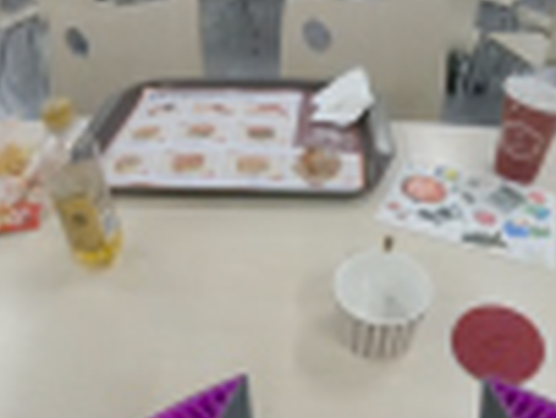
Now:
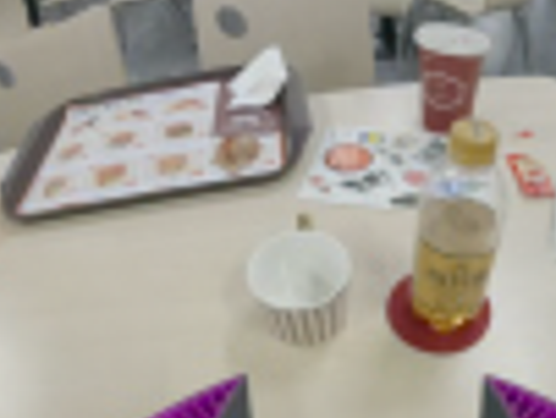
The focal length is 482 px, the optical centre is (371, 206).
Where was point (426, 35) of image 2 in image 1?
[514, 85]
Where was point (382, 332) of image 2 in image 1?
[445, 357]
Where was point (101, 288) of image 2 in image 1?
[171, 273]
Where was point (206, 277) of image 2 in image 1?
[280, 280]
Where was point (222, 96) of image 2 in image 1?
[305, 107]
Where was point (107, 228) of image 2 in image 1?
[181, 215]
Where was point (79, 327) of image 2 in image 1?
[145, 306]
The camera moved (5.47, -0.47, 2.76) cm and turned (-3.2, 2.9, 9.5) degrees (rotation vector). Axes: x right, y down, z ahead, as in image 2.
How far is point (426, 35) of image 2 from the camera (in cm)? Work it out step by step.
Match in image 1: (514, 85)
Lens distortion: too large to triangulate
Depth by eye ≈ 54.9 cm
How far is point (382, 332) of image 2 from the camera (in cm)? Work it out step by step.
Match in image 1: (445, 357)
Lens distortion: too large to triangulate
Depth by eye ≈ 38.7 cm
